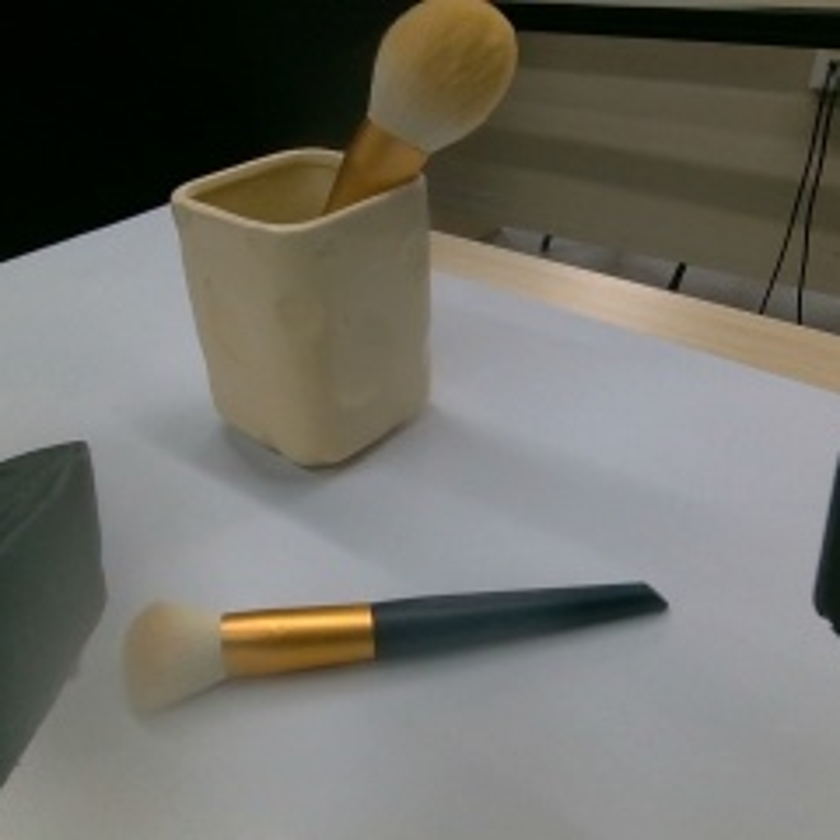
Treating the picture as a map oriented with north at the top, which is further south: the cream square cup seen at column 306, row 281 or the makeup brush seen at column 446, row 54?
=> the cream square cup
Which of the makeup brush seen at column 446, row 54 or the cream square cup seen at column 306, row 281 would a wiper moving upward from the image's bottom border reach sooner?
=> the cream square cup
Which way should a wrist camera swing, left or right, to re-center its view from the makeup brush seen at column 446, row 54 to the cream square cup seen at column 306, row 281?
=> left
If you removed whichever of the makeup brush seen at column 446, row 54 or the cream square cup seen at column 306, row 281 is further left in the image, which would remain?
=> the makeup brush
